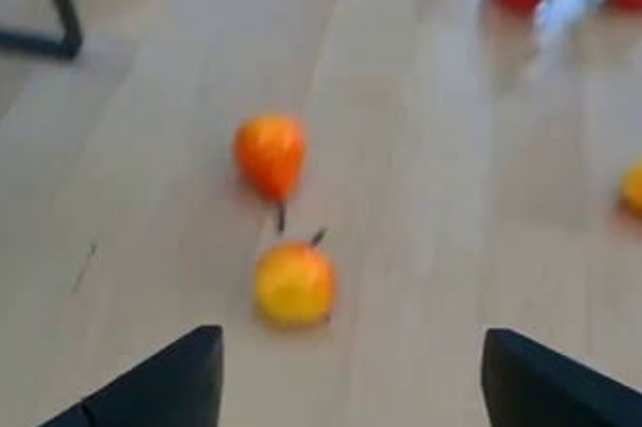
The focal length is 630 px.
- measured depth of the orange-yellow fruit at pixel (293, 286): 23.2 cm
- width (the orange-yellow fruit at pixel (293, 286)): 3.0 cm
